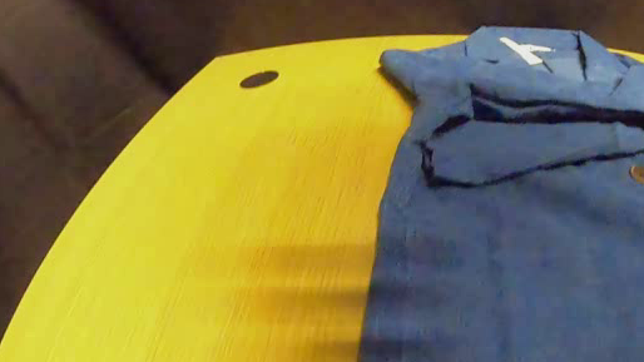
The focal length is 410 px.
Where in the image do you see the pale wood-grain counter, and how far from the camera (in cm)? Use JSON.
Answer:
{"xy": [176, 244], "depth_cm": 30.6}

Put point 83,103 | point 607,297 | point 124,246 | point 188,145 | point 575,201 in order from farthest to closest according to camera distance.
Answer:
point 83,103, point 188,145, point 124,246, point 575,201, point 607,297

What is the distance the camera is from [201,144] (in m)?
0.430

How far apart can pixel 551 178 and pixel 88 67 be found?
76.7cm

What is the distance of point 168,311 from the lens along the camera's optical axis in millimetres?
252

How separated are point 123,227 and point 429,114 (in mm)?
306

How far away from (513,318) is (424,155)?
0.547 ft

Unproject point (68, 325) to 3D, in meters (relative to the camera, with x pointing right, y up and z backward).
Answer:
(-0.220, -0.119, -0.269)

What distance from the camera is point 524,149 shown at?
29.7 centimetres

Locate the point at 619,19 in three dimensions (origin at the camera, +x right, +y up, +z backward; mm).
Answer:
(428, 322, -447)

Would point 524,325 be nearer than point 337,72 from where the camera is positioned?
Yes

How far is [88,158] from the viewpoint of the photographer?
692 mm

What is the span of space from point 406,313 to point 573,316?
0.321 feet

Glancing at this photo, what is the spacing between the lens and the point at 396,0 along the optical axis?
0.555m

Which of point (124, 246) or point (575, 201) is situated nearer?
point (575, 201)

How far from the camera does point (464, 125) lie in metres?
0.336

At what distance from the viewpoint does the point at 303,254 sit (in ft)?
0.863

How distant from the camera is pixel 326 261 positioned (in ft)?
0.832
